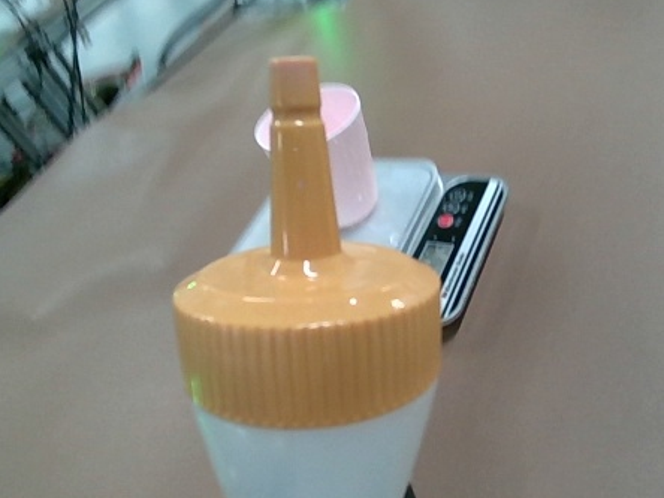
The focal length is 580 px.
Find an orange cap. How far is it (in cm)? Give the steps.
Location: (313, 331)
Opposite edges: (298, 58), (311, 427)
Size in the image = sqrt((311 - 298)^2 + (427 - 58)^2) = 369 px
Physical size ≈ 5.7 cm
Distance = focal length * physical size / size in the image = 580 * 5.7 / 369 = 9.0 cm
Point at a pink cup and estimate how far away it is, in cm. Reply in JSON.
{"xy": [349, 151], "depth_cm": 39.0}
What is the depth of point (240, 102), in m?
0.718
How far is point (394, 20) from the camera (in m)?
0.734
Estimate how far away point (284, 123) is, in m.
0.093
